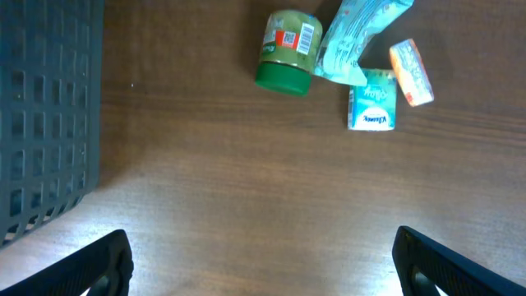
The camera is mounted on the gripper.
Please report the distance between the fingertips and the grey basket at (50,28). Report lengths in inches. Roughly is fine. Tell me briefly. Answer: 13 inches in a straight line.
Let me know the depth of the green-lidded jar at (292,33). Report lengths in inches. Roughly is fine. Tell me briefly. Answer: Maybe 12 inches.
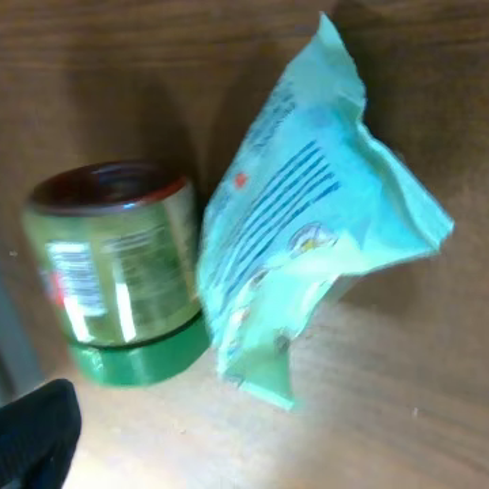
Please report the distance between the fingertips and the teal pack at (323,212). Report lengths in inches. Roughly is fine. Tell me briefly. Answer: 2 inches in a straight line.
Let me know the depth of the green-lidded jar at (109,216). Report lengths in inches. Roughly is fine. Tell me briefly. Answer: Maybe 6 inches.
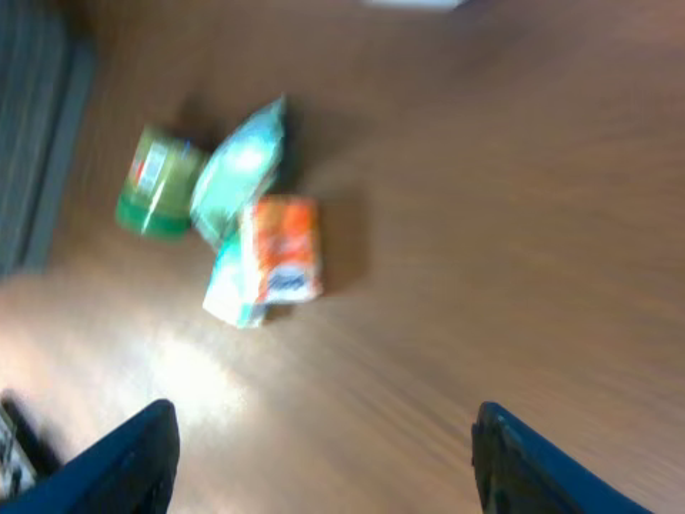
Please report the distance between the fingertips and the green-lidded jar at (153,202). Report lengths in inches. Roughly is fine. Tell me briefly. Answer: 14 inches in a straight line.
